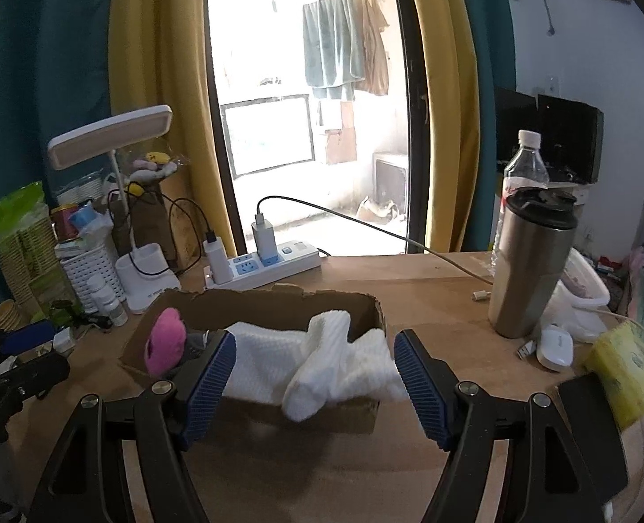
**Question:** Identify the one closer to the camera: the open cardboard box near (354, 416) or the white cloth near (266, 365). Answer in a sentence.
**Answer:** The open cardboard box is nearer the lens.

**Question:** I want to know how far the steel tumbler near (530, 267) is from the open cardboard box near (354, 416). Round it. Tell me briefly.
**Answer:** approx 22 cm

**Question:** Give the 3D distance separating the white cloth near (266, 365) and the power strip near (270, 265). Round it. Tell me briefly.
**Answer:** Just about 23 cm.

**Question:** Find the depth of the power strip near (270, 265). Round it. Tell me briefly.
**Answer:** About 42 cm.

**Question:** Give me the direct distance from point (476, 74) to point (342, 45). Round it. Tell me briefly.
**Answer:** Around 89 cm, point to point.

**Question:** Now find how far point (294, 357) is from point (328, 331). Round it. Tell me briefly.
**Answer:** Roughly 3 cm in a straight line.

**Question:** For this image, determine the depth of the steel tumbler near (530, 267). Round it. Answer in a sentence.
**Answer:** I'd say 22 cm.

